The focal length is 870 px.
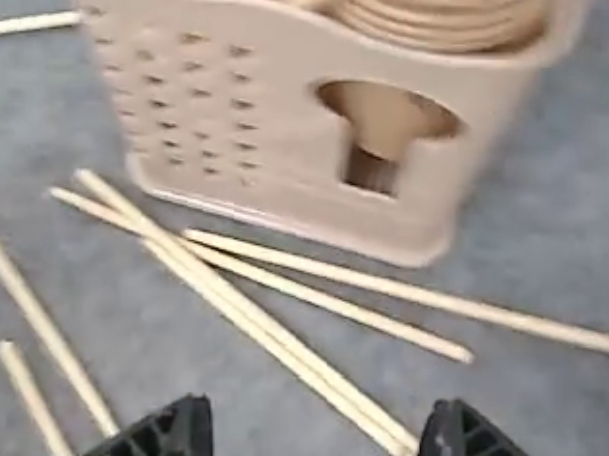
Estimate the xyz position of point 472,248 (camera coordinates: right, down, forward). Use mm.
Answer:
(73, 9, 379)

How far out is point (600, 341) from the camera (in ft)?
1.182

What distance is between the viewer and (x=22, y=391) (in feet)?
1.133

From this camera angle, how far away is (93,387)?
348 millimetres

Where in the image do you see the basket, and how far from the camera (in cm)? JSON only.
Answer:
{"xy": [285, 130], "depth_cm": 29.8}

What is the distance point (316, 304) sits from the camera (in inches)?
14.37

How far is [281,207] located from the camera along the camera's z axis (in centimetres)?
36.1

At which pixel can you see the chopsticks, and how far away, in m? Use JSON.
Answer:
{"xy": [263, 321], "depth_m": 0.358}

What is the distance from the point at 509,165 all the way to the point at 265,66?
16.8cm

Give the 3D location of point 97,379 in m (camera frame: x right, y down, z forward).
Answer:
(-0.084, 0.062, 0.350)

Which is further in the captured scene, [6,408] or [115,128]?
[115,128]

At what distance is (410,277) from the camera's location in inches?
14.68

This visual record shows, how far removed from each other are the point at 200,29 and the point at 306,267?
0.456 ft

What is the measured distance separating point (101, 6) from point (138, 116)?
0.066 m

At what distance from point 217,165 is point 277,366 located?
0.086 meters

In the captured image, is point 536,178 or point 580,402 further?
point 536,178

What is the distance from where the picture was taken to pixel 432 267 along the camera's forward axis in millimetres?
375

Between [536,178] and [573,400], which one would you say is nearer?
[573,400]

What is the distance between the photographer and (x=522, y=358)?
1.181ft
